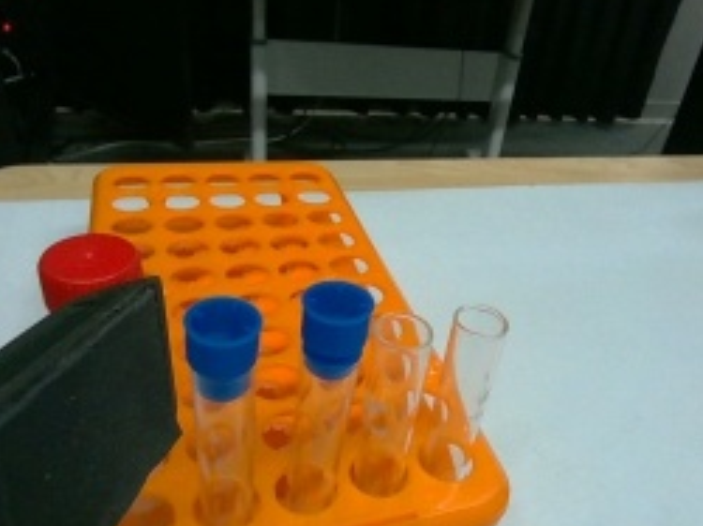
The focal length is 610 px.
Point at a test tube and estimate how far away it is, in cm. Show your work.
Location: (226, 322)
Endpoints: (195, 414), (254, 414)
Span in the image = 254 - 195 = 59 px
Actual span ≈ 1.3 cm
Distance from the camera = focal length * actual span / span in the image = 610 * 1.3 / 59 = 13.4 cm
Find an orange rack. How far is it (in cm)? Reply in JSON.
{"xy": [246, 229], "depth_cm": 29.2}
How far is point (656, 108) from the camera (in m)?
2.745
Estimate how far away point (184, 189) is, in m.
0.316
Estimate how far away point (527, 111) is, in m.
2.492
